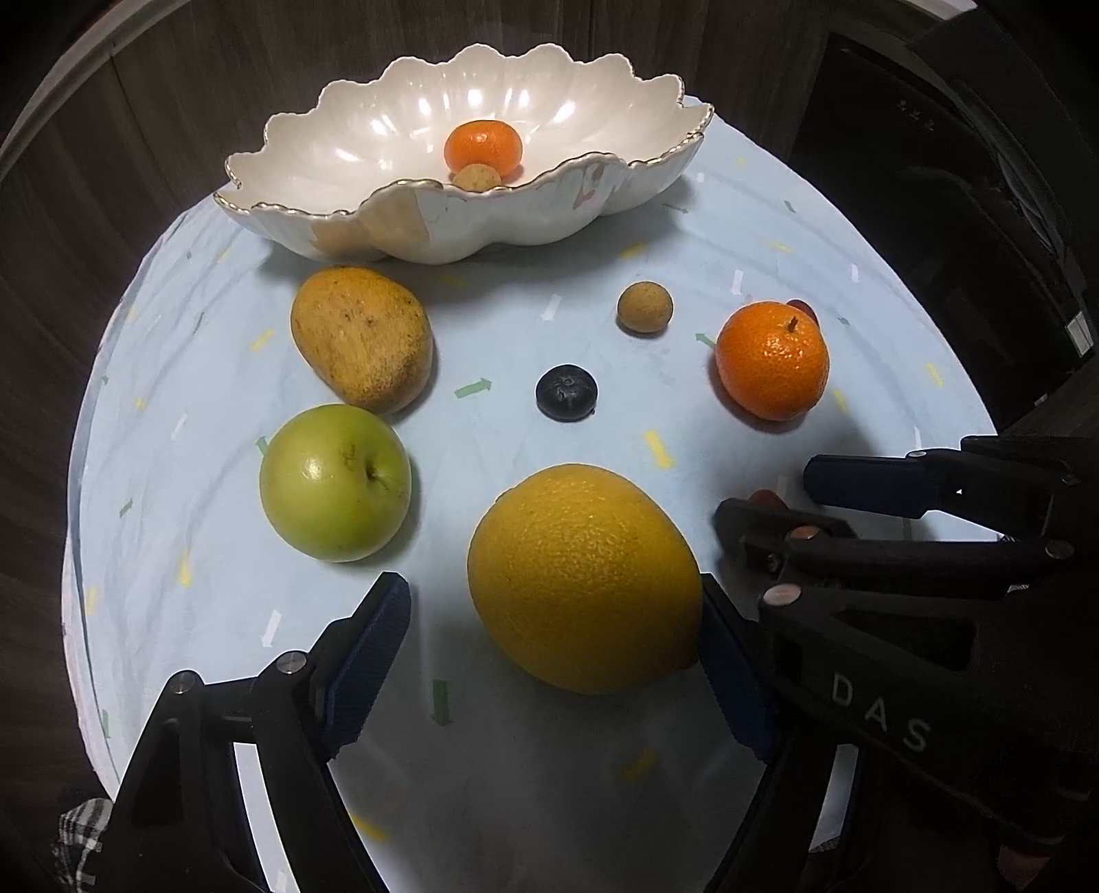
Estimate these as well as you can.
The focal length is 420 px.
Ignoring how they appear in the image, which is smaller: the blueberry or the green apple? blueberry
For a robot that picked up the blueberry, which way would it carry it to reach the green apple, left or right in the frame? left
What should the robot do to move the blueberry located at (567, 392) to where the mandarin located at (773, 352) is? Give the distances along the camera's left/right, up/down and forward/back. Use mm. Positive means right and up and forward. 71, 14, -18
